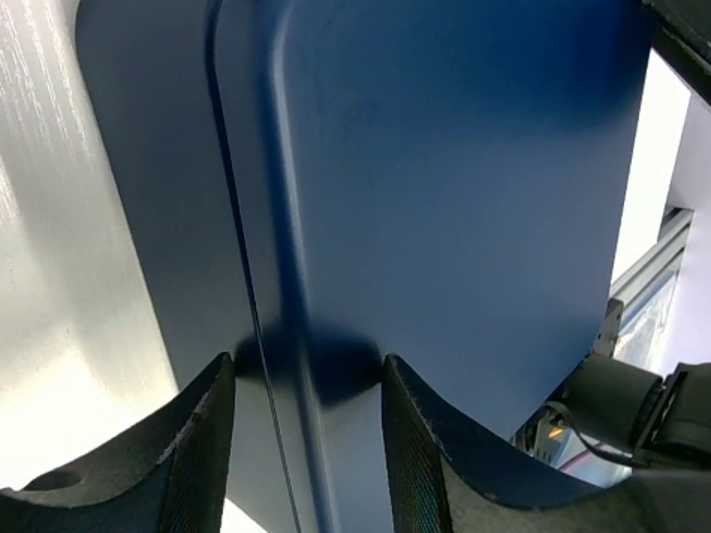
the point at (x=276, y=120) z distance from camera: 10 centimeters
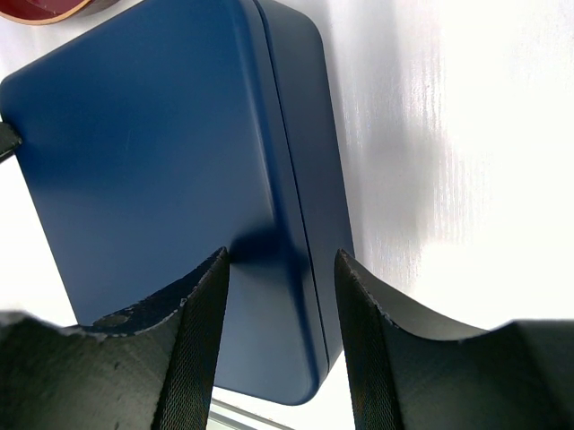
the point at (x=216, y=117) z distance from camera: 13 centimeters
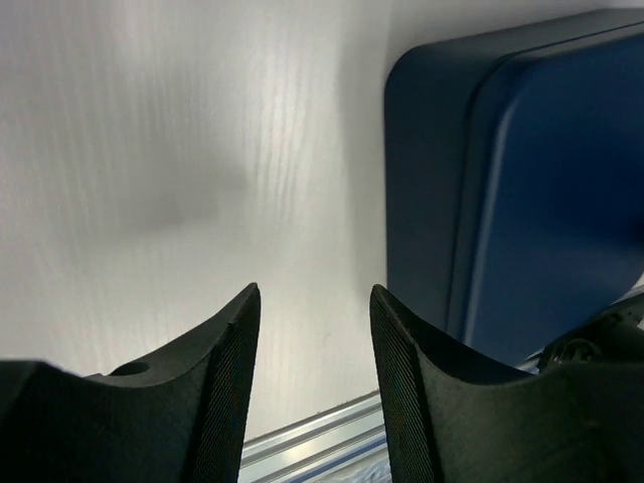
the point at (x=306, y=43) z distance from camera: 15 centimeters
